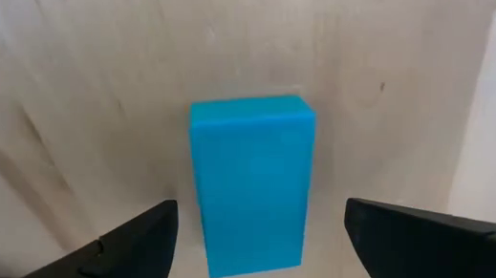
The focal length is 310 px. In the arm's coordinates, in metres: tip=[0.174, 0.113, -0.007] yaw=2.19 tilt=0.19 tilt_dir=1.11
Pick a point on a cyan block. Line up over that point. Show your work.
Cyan block: pixel (251, 185)
Where the gripper would land: (267, 214)
Error right in the picture ≈ -0.007 m
Error up in the picture ≈ 0.019 m
Picture right, in the arm's axes = (cos(yaw), sin(yaw)) = (cos(2.19), sin(2.19)) = (-0.580, 0.814)
Picture up, in the arm's axes = (-sin(yaw), cos(yaw)) = (-0.814, -0.580)
Move = error right · picture right + error up · picture up = -0.007 · (-0.580, 0.814) + 0.019 · (-0.814, -0.580) = (-0.011, -0.017) m
Goal = tip + move = (0.174, 0.113) + (-0.011, -0.017) = (0.163, 0.096) m
Length of the move = √((-0.011)² + (-0.017)²) = 0.02025 m
Lined up already (within 0.02 m)? 0.02025 ≥ 0.02, so no
